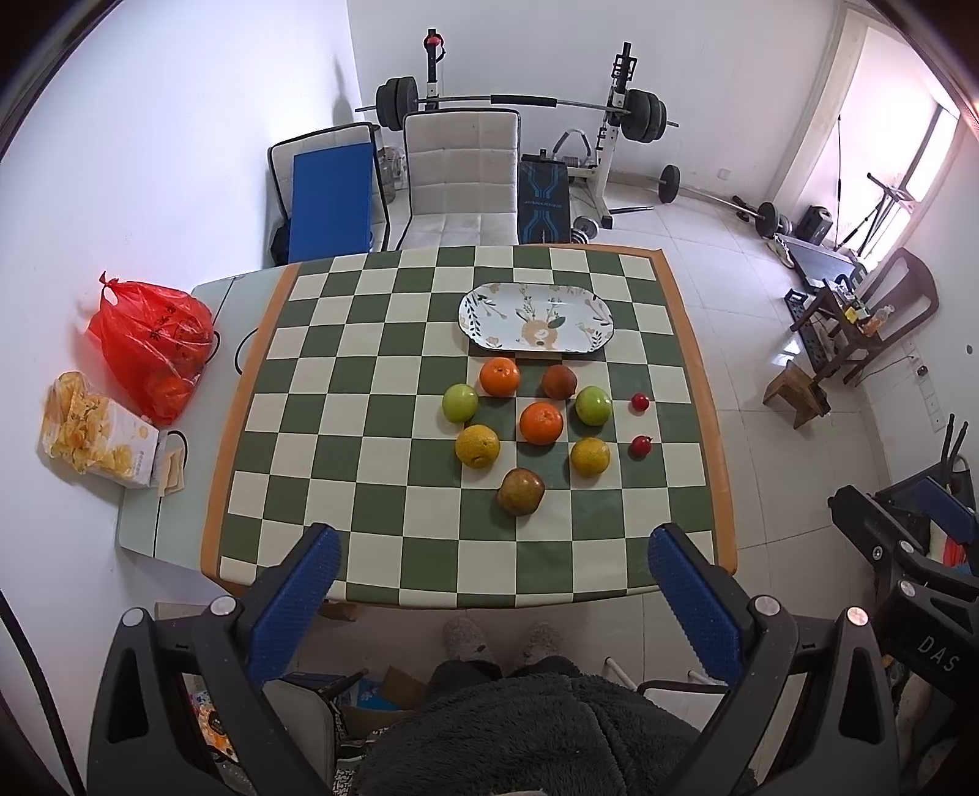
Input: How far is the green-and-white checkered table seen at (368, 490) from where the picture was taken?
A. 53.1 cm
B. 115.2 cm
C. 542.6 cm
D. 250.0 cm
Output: A. 53.1 cm
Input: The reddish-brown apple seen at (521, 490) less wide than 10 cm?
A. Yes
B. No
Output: A. Yes
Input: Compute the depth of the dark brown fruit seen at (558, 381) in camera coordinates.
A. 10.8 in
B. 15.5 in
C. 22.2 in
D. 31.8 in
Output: C. 22.2 in
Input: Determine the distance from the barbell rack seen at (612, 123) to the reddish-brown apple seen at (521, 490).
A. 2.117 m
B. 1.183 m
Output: A. 2.117 m
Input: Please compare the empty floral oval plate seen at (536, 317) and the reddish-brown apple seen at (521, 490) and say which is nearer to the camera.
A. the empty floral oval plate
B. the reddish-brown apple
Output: B. the reddish-brown apple
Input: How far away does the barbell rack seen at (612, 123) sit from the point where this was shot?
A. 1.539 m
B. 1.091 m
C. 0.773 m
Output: A. 1.539 m
